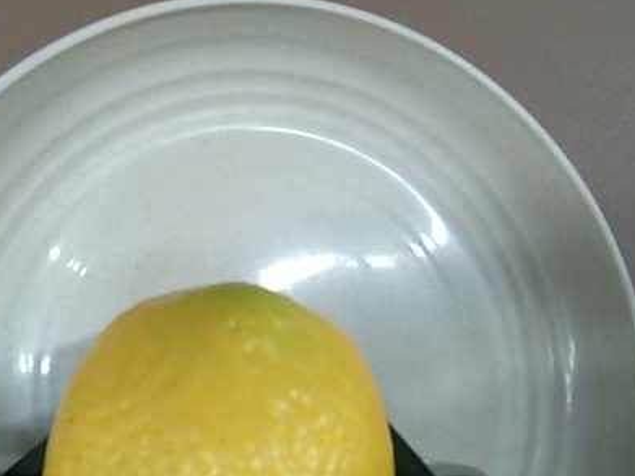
camera to point (554, 447) distance pls
Answer: About 17.9 cm
camera to the lemon located at (220, 436) distance pls
Answer: About 10.5 cm
camera to point (215, 332) distance pls
Answer: About 11.5 cm
camera to point (233, 223) distance pls
Answer: About 16.8 cm
camera to point (484, 463) distance pls
Answer: About 17.8 cm
camera to point (0, 382) distance pls
Answer: About 14.4 cm
What's the depth to point (82, 200)?
Answer: About 15.5 cm
I'm wondering how far the lemon located at (220, 436) is from point (484, 463).
Answer: About 10.0 cm
